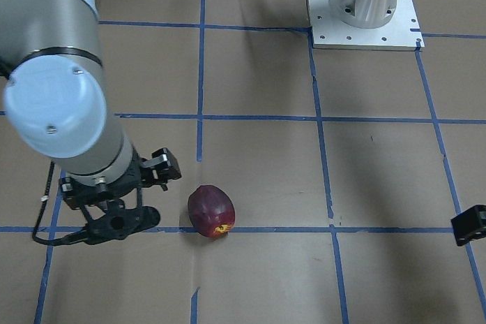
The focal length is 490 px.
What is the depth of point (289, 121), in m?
0.976
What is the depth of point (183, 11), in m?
1.105
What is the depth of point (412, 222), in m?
0.874
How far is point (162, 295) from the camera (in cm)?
79.6
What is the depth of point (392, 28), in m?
1.100
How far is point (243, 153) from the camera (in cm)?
94.0
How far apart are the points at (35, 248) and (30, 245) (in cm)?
1.0
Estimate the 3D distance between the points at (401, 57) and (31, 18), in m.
0.853
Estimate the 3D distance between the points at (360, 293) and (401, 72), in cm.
49.9
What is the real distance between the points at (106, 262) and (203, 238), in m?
0.169
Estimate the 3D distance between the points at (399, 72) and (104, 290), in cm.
74.4
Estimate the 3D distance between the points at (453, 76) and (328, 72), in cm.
27.1
